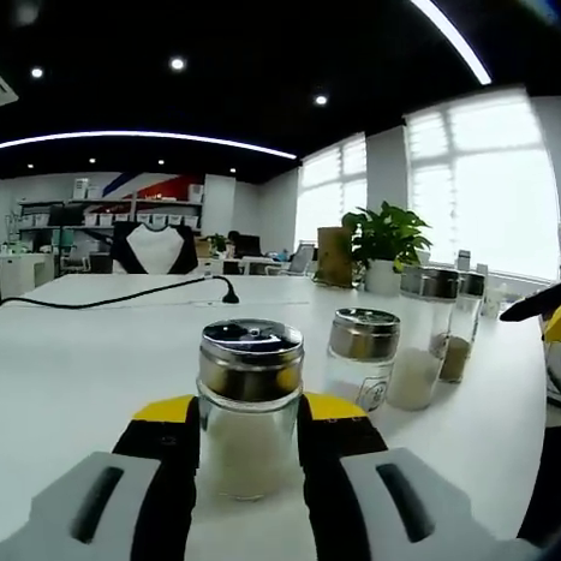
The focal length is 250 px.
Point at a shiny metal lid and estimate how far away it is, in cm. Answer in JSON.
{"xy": [251, 357], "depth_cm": 8.3}
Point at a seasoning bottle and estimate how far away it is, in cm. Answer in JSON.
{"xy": [364, 333], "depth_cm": 12.5}
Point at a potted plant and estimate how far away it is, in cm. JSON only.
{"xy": [388, 239], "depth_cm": 83.4}
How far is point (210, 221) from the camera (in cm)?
507.7
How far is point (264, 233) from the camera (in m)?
5.520
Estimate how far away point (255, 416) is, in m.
0.086
